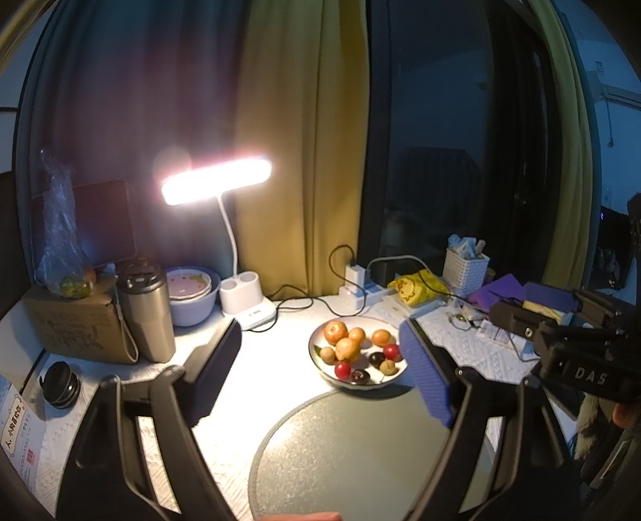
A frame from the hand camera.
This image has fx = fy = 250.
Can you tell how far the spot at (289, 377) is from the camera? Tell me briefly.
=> In camera coordinates, the spot at (289, 377) has a depth of 35.4cm.
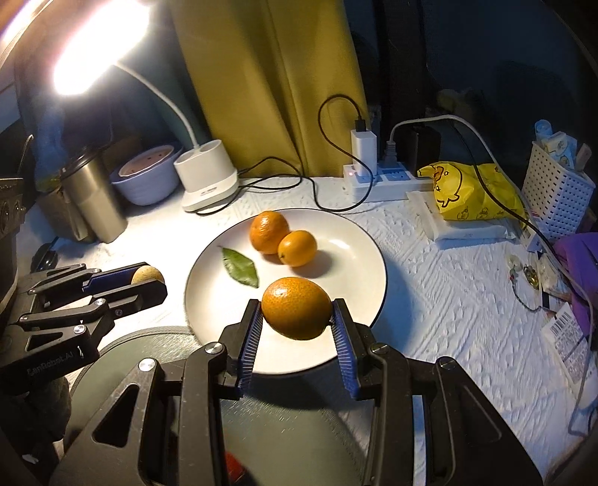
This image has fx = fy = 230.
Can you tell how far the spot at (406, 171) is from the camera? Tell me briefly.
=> In camera coordinates, the spot at (406, 171) has a depth of 29.3cm.
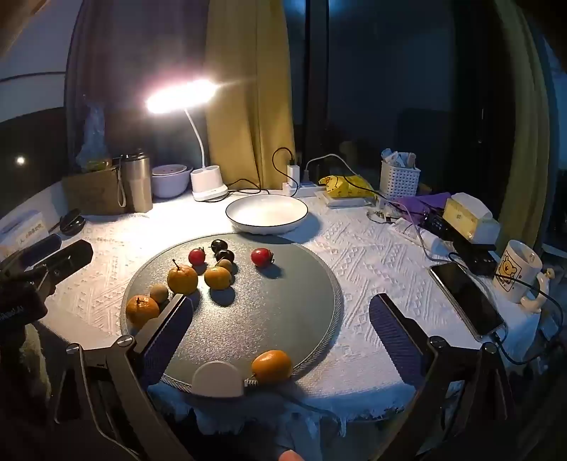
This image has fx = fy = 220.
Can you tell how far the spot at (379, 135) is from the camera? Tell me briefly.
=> In camera coordinates, the spot at (379, 135) has a depth of 66.3cm.
